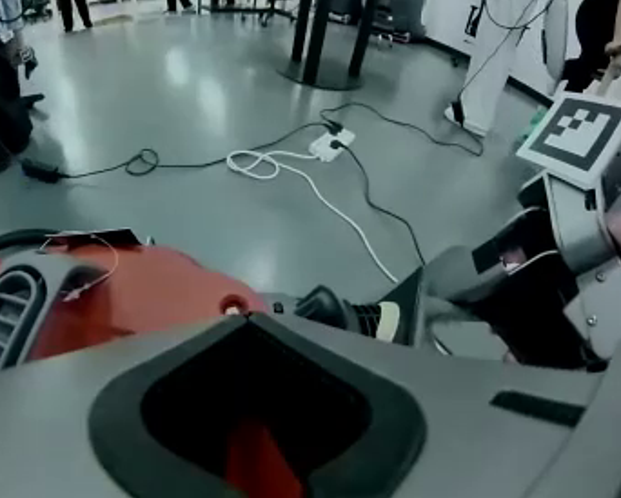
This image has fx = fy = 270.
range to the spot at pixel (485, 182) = 1121 mm
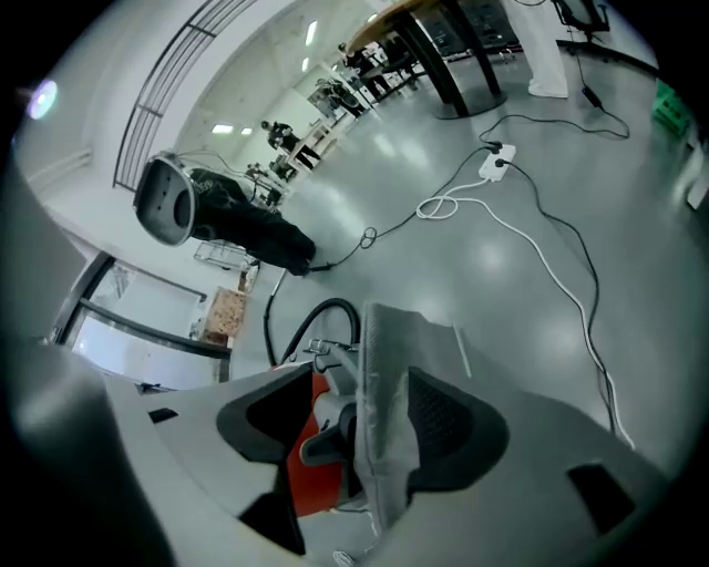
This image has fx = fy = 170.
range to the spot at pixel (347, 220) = 1053 mm
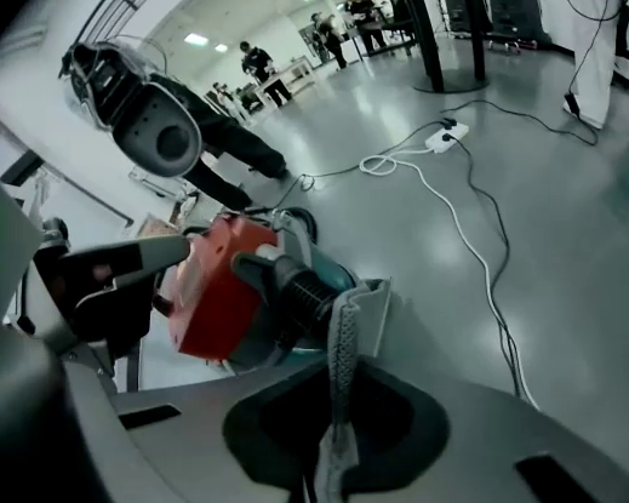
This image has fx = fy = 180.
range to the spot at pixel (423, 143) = 700 mm
